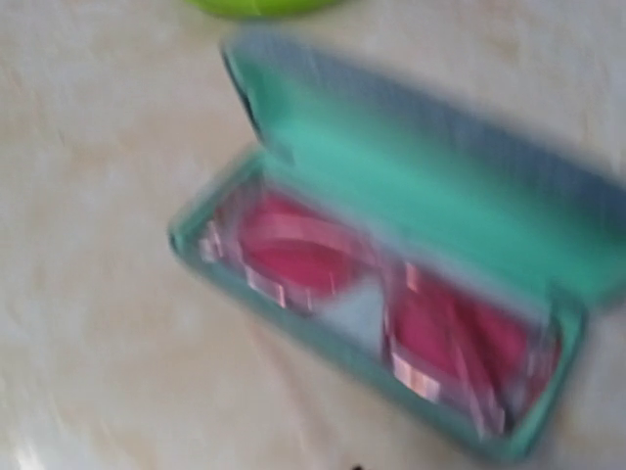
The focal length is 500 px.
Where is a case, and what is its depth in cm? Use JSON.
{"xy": [520, 224], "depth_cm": 16.8}
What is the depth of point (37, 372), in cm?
18.8
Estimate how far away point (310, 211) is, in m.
0.21
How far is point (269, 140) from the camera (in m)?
0.22
